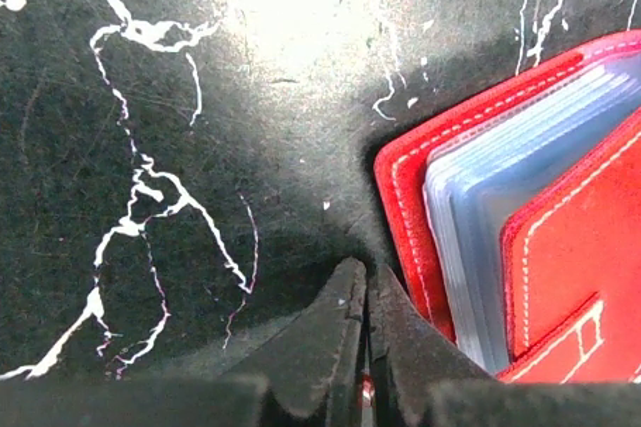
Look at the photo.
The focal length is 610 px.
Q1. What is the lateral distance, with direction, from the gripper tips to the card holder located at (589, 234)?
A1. 4.7 cm to the right

